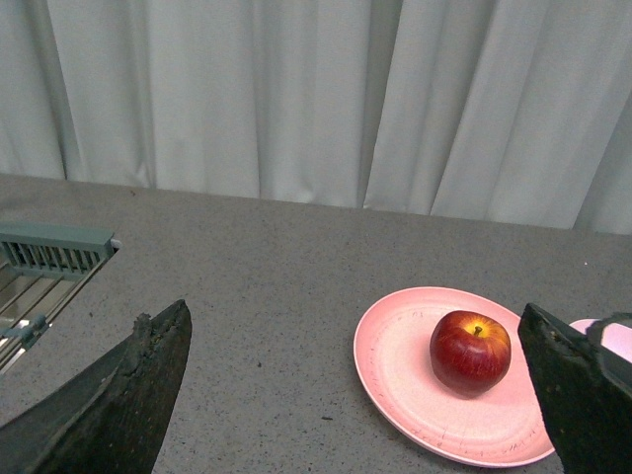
- How far does the arm still need to advance before the fingertips are even with the plate at x=490, y=430? No need to be exact.
- 16 cm.
- gripper pushed 10 cm where it points... still short of the apple? Reply YES or NO.
- YES.
- Up-down offset from the TCP line to the apple, per the wrist camera? No need to be exact.
- 21 cm down.
